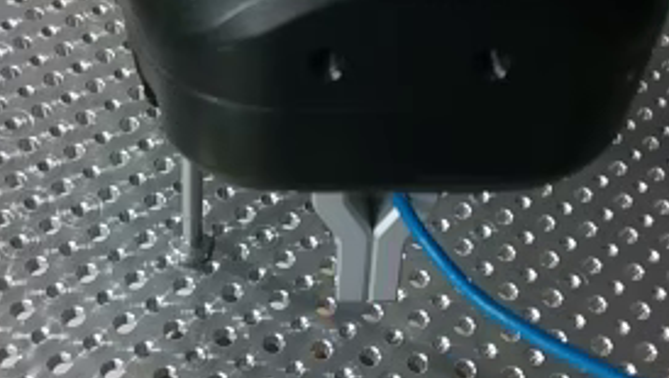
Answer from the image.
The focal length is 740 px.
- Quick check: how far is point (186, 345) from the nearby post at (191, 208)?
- 2 inches.
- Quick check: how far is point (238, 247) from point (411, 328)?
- 3 inches.
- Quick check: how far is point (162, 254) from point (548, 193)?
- 7 inches.
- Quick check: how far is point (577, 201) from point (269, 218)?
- 6 inches.
